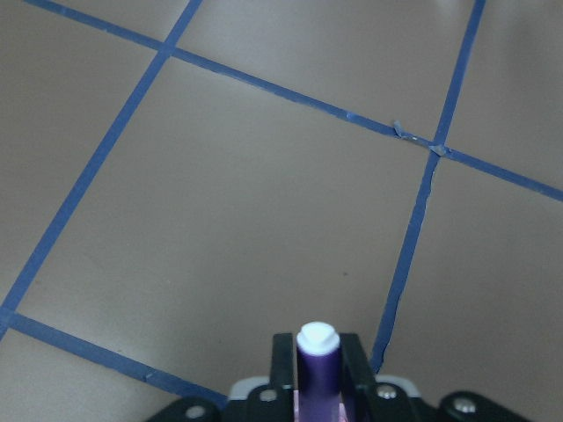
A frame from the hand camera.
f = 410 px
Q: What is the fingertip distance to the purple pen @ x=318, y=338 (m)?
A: roughly 0.02 metres
